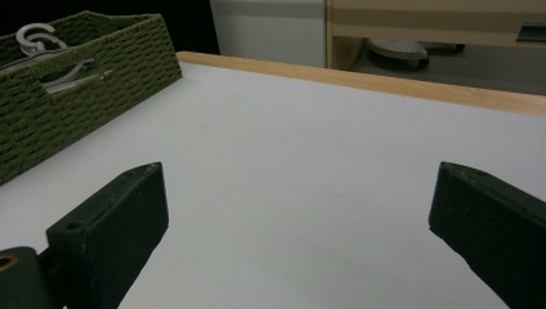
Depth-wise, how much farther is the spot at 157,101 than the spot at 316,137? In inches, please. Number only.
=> 5.5
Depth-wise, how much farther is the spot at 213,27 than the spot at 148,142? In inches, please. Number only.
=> 44.6
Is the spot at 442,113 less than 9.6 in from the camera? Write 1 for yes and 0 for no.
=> 0
